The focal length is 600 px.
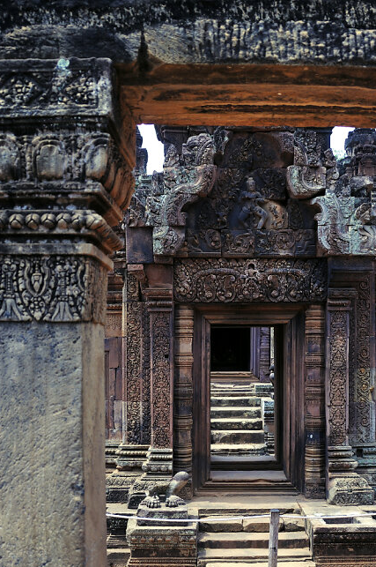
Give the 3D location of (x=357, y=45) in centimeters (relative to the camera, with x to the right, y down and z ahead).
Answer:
(62, -87, 226)

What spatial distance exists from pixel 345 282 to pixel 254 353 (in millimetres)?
9279

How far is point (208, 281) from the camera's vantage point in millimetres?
8671

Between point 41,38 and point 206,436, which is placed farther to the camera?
point 206,436

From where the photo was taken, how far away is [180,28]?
7.46 feet

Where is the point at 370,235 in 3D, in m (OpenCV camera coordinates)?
(2.55, -0.67, 8.33)

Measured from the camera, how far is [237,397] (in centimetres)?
1417

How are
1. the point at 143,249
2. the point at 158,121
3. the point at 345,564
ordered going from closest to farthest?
the point at 158,121 < the point at 345,564 < the point at 143,249

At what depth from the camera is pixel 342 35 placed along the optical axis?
2.27 m

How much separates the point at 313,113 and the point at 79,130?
3.42ft

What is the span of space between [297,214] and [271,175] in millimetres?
681

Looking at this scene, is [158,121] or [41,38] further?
[158,121]

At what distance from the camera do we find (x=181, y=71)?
2.31 metres

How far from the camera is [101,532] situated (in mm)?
2248

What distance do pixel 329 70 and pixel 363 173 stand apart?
28.4 feet

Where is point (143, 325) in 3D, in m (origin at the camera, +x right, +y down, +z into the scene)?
(-0.66, 0.65, 9.04)

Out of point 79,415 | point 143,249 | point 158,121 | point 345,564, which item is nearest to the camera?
point 79,415

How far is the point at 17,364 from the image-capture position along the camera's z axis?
2.13 metres

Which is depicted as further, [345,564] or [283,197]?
[283,197]

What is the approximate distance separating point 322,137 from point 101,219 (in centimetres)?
718

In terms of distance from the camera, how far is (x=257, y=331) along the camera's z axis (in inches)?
685

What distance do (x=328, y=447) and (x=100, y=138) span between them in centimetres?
718

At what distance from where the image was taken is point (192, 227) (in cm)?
873
